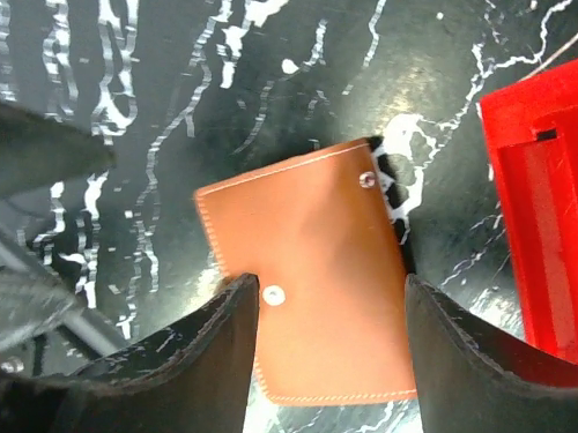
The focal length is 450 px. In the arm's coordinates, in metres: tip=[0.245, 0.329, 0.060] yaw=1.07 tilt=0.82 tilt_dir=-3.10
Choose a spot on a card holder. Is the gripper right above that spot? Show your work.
Card holder: pixel (302, 223)
Where the gripper would land: (370, 266)
Error right in the image ≈ -0.027 m
Error up in the image ≈ 0.016 m
Image right, in the arm's axes = (cos(yaw), sin(yaw)) = (cos(1.07), sin(1.07)) = (0.480, 0.877)
Image up, in the arm's axes = (-sin(yaw), cos(yaw)) = (-0.877, 0.480)
Move = error right * image right + error up * image up = -0.027 * (0.480, 0.877) + 0.016 * (-0.877, 0.480) = (-0.027, -0.016) m
Goal = tip + move = (0.245, 0.329) + (-0.027, -0.016) = (0.218, 0.313) m
Length of the move = sqrt((-0.027)^2 + (-0.016)^2) = 0.031 m
Lined up (within 0.02 m)? 0.031 >= 0.02, so no
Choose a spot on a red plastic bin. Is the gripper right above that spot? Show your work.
Red plastic bin: pixel (577, 132)
Where the gripper would land: (370, 266)
Error right in the image ≈ 0.068 m
Error up in the image ≈ 0.049 m
Image right, in the arm's axes = (cos(yaw), sin(yaw)) = (cos(1.07), sin(1.07)) = (0.480, 0.877)
Image up, in the arm's axes = (-sin(yaw), cos(yaw)) = (-0.877, 0.480)
Move = error right * image right + error up * image up = 0.068 * (0.480, 0.877) + 0.049 * (-0.877, 0.480) = (-0.010, 0.083) m
Goal = tip + move = (0.245, 0.329) + (-0.010, 0.083) = (0.235, 0.412) m
Length of the move = sqrt((-0.010)^2 + 0.083^2) = 0.084 m
Lined up (within 0.02 m)? 0.084 >= 0.02, so no
